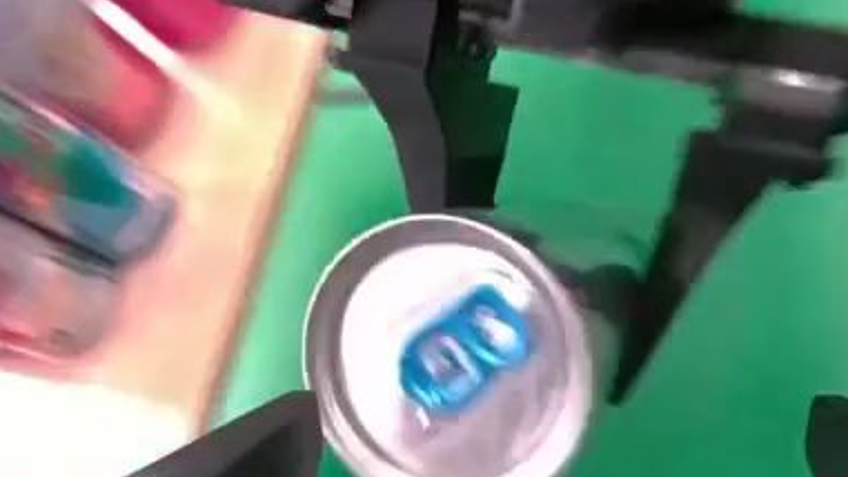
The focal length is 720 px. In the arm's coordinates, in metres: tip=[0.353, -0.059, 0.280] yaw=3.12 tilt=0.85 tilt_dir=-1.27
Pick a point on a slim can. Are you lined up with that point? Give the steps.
Slim can: pixel (450, 359)
Going straight down, the gripper lands at: (587, 443)
Gap right in the image ~ -0.022 m
Gap up in the image ~ 0.016 m
Image right, in the arm's axes = (cos(yaw), sin(yaw)) = (cos(3.12), sin(3.12)) = (-1.000, 0.022)
Image up, in the arm's axes = (-sin(yaw), cos(yaw)) = (-0.022, -1.000)
Move = gap right * image right + gap up * image up = -0.022 * (-1.000, 0.022) + 0.016 * (-0.022, -1.000) = (0.022, -0.016) m
New position = tip + move = (0.353, -0.059) + (0.022, -0.016) = (0.375, -0.075) m
Distance to move = sqrt(0.022**2 + (-0.016)**2) = 0.027 m
Lined up (within 0.02 m)? 0.027 >= 0.02, so no
